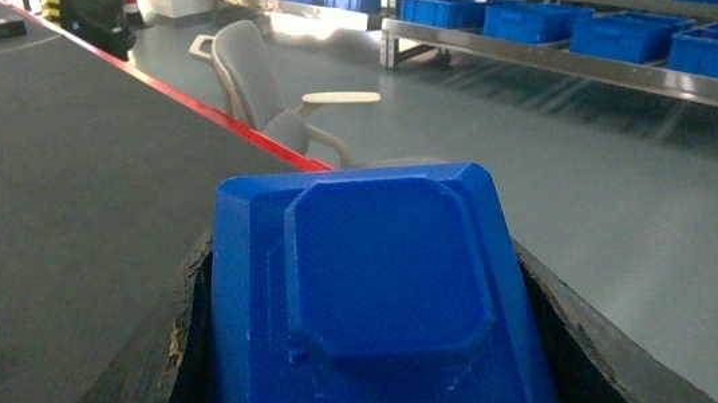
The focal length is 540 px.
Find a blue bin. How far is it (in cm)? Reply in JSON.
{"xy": [369, 316], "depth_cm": 6.7}
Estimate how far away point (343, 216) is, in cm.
7.4
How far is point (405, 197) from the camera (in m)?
0.076
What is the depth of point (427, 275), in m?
0.070
